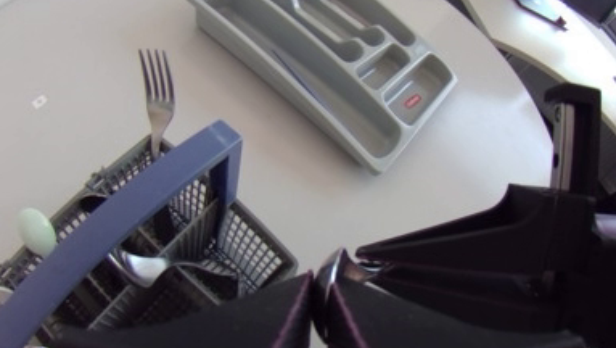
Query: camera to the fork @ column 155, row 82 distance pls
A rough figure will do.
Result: I'd estimate 24 cm.
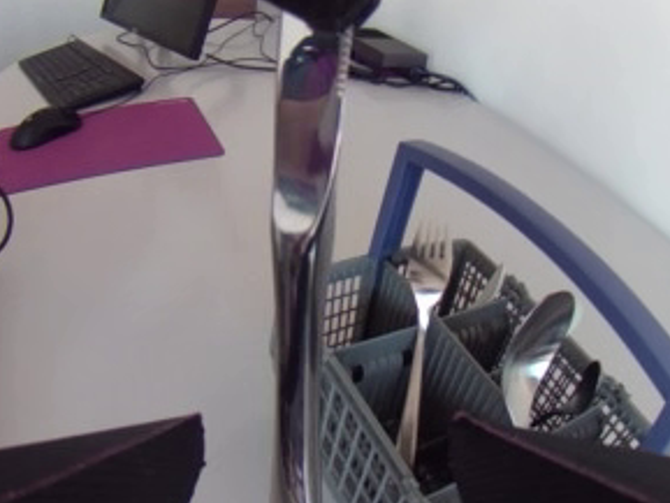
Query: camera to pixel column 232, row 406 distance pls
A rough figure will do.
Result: I'd estimate 38 cm.
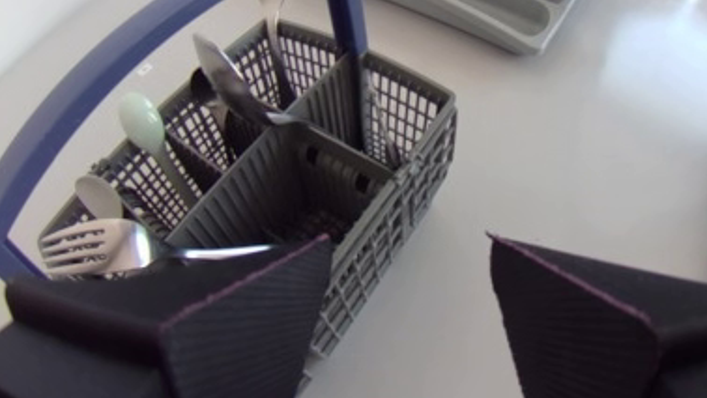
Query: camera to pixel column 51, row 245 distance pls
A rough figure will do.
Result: I'd estimate 17 cm.
